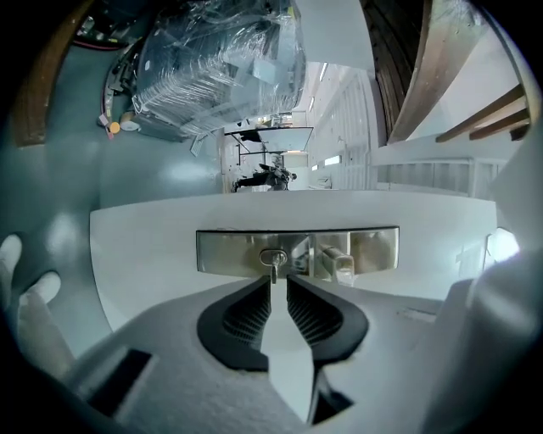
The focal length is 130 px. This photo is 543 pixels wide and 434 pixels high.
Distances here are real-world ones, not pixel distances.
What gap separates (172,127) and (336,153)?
2687mm

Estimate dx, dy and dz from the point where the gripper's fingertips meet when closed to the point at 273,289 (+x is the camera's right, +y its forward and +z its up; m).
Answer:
(-0.006, 0.065, -0.056)

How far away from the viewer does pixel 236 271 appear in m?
0.176

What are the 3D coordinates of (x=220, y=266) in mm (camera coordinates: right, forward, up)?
(-78, 179, -77)

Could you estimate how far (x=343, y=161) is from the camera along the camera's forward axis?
211.1cm

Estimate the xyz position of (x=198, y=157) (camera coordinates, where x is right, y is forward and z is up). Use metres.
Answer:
(-0.904, 1.381, 0.732)

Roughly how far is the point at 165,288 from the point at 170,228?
12.9 centimetres

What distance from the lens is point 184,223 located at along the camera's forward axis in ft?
0.633

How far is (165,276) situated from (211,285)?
0.366 feet

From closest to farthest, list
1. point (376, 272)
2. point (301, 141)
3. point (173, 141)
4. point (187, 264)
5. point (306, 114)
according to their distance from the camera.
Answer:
point (376, 272)
point (187, 264)
point (173, 141)
point (301, 141)
point (306, 114)

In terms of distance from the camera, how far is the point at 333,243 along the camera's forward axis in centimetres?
16.2

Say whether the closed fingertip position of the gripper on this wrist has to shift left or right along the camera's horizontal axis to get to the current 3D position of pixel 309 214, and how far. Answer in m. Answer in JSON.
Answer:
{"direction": "right", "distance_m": 0.044}

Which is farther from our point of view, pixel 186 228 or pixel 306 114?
pixel 306 114

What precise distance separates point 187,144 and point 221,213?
1486mm

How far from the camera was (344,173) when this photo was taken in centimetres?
208.7

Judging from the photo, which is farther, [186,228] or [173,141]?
[173,141]

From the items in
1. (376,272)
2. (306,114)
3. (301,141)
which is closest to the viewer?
(376,272)

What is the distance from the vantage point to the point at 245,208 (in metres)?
0.184

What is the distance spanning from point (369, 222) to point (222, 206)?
0.224 meters

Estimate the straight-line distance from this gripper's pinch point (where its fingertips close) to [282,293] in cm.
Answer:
9.0

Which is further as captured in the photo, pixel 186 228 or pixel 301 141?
pixel 301 141

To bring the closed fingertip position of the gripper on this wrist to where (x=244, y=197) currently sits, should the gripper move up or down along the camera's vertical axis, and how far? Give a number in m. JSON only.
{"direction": "up", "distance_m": 0.080}

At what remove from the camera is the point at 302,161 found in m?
3.635

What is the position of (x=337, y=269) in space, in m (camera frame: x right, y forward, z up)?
(0.067, 0.118, -0.055)

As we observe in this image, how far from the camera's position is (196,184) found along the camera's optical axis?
1.397 m

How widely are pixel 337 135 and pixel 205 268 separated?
3.040 meters

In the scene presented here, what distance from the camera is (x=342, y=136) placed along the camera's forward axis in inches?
80.55
